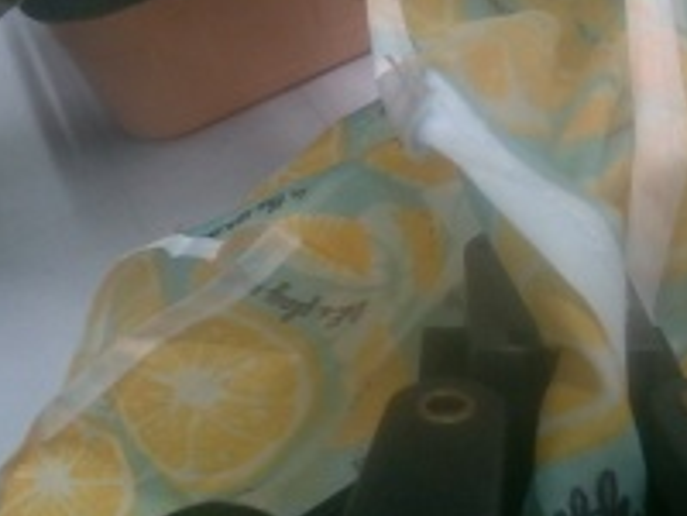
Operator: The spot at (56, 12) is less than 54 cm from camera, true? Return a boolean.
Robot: True
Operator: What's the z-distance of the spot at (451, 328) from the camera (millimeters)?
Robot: 85 mm
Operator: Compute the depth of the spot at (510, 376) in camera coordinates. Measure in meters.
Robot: 0.079 m
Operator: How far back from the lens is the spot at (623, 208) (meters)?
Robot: 0.091 m
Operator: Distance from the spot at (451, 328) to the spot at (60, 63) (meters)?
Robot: 0.388 m
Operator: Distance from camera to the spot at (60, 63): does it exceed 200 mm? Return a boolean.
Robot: True
